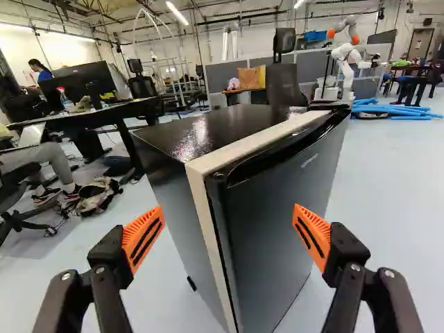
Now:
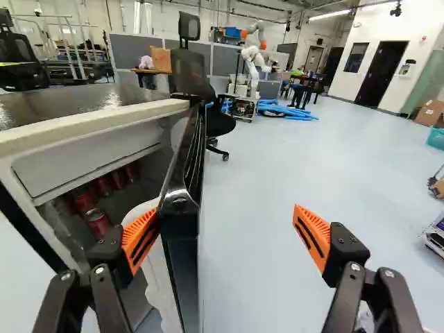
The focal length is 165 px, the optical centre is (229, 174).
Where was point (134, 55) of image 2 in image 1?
[224, 79]
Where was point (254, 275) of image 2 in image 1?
hidden
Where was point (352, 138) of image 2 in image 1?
out of view
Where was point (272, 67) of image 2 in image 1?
[373, 61]
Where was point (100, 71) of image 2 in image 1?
[194, 97]
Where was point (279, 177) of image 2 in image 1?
[397, 194]
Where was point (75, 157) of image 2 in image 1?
hidden
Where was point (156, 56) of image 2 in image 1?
[243, 76]
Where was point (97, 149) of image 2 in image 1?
hidden
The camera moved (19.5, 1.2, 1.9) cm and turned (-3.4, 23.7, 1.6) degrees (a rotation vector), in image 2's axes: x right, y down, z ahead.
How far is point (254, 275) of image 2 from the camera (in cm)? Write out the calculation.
Match in image 1: hidden, so can't triangulate
Depth by eye: about 85.9 cm
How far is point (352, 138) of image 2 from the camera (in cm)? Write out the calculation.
Match in image 1: out of view, so can't triangulate
Depth by eye: about 292.8 cm
